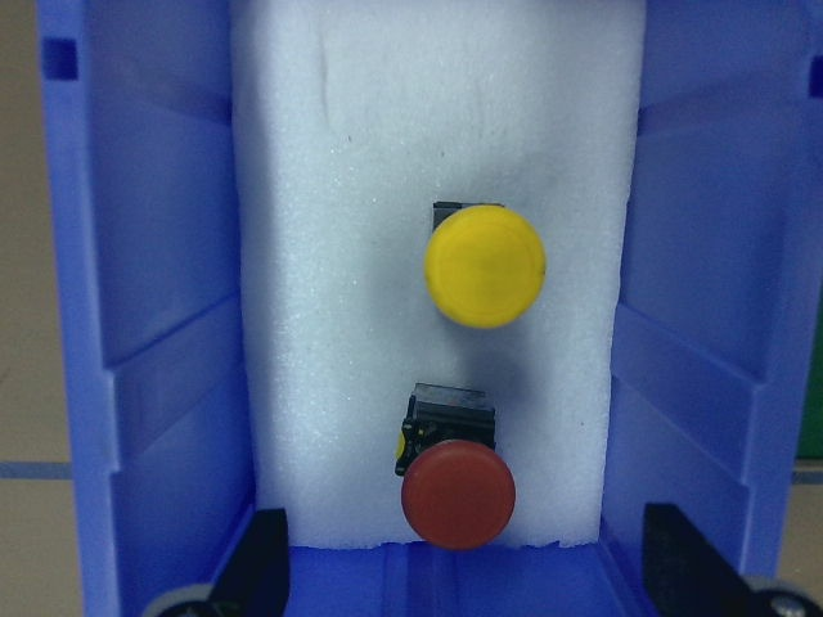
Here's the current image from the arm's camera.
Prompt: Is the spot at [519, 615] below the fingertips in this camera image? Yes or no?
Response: Yes

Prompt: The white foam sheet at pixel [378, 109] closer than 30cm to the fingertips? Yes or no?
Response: Yes

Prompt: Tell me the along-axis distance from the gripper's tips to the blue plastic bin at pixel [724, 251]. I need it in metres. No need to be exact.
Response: Roughly 0.03m

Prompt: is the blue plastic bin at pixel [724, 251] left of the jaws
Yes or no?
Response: No

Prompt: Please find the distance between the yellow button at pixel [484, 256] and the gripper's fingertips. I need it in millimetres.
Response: Roughly 74mm

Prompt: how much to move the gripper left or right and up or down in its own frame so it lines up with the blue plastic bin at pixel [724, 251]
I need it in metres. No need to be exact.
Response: 0.08m to the right, then 0.07m up

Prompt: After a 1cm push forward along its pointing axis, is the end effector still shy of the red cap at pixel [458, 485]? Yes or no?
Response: Yes

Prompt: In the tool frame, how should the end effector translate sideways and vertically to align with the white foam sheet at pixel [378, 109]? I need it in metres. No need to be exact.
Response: 0.03m to the left, then 0.13m up

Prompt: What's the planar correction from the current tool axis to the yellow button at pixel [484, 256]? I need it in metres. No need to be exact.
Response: 0.01m to the right, then 0.07m up

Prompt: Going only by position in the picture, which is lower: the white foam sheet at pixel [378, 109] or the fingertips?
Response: The fingertips

